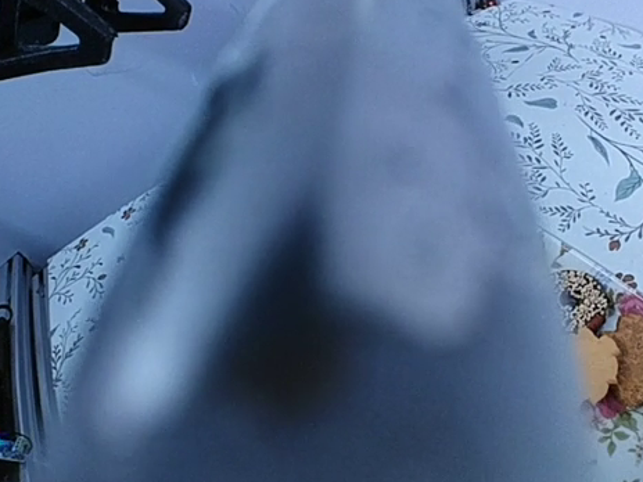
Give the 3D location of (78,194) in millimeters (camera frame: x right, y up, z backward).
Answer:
(-289, 55, -510)

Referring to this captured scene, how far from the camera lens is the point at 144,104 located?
0.50 meters

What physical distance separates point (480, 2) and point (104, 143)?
564 millimetres

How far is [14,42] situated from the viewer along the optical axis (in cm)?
17.3

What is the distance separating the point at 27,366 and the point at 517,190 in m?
0.46

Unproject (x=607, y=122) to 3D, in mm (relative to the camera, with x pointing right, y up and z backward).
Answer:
(245, 103, -346)

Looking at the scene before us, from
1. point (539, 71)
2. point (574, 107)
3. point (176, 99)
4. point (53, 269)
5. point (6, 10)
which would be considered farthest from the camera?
point (176, 99)

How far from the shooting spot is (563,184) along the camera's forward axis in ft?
1.04

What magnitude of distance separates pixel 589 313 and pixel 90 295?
0.40 m

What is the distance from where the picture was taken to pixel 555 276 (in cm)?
26.5

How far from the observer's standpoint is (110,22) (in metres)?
0.23

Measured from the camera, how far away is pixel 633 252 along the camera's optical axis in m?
0.26

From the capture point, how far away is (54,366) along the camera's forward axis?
1.167 ft

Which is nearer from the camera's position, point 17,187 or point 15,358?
point 15,358

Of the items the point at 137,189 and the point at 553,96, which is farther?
the point at 137,189

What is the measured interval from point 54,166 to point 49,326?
0.19m

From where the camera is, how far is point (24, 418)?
1.072 ft

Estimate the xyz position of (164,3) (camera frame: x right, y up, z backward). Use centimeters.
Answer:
(-8.4, 12.4, -21.8)

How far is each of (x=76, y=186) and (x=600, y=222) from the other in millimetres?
530

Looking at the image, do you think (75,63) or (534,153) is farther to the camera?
(534,153)

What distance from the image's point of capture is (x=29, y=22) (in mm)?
194

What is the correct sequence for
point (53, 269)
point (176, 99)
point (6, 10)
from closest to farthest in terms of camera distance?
point (6, 10) → point (53, 269) → point (176, 99)

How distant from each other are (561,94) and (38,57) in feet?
1.37
